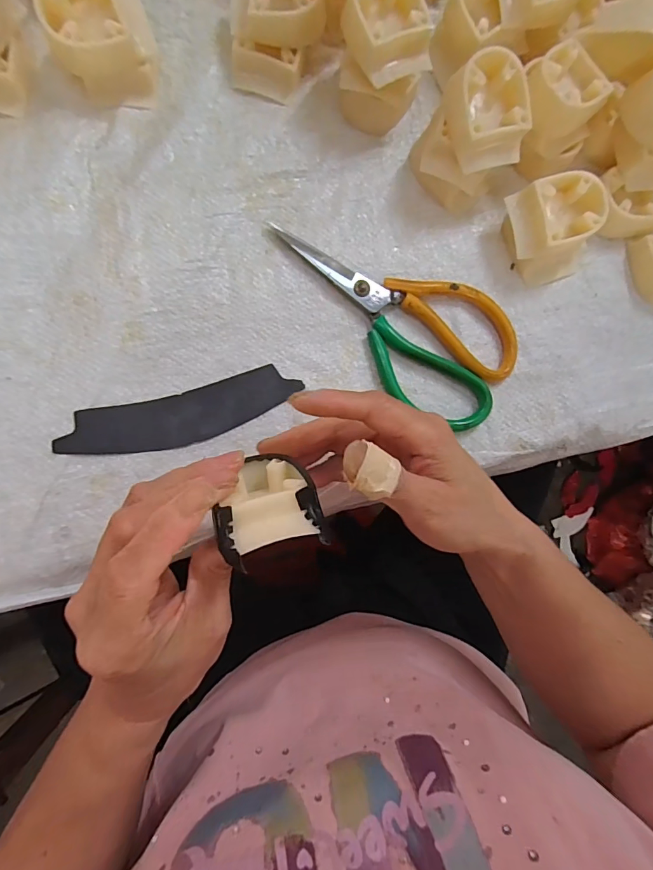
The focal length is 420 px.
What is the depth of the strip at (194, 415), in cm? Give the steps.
Edges: (51, 448), (305, 386)
True span ≈ 17.1 cm
Span in the image = √((305 - 51)² + (448 - 386)²) = 261 px
Depth = focal length × true span / span in the image = 420 × 17.1 / 261 = 27.5 cm
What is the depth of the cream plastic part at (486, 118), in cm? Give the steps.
Edges: (488, 46), (488, 169)
True span ≈ 8.1 cm
Span in the image = 169 - 46 = 123 px
Depth = focal length × true span / span in the image = 420 × 8.1 / 123 = 27.7 cm
